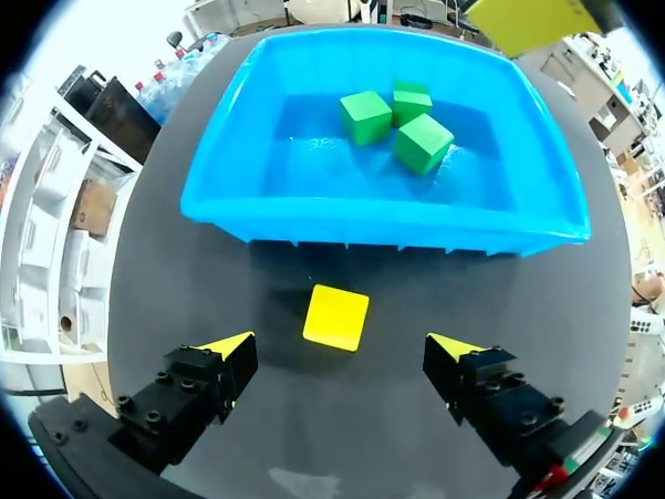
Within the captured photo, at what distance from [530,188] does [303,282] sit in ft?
0.614

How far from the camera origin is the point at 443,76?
14.9cm

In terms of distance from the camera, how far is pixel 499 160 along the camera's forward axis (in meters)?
0.158

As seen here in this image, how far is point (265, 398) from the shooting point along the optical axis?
13.9cm

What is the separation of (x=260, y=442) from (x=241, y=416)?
26 mm

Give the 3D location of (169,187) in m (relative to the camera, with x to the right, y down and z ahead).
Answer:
(-0.170, -0.065, 0.193)

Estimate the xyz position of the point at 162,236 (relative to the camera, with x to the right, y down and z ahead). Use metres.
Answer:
(-0.164, -0.013, 0.180)

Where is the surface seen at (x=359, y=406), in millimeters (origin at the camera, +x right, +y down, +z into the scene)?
(17, 108, 133)

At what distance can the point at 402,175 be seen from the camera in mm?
163

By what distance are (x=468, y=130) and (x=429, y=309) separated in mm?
165

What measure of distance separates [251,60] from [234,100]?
0.170 ft

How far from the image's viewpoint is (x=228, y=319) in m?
0.156

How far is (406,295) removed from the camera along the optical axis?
0.487 feet

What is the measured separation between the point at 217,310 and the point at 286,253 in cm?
7.0

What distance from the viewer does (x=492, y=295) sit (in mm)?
141

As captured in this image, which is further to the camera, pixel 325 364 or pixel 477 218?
pixel 325 364

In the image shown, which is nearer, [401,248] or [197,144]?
[401,248]

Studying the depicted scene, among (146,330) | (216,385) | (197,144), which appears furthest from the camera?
(197,144)

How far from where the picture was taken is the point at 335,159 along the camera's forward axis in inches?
6.73

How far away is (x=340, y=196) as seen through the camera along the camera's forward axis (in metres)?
0.163

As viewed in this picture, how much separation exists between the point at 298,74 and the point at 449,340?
236 millimetres

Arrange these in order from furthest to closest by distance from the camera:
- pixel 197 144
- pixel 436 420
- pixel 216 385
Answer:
pixel 197 144 > pixel 436 420 > pixel 216 385
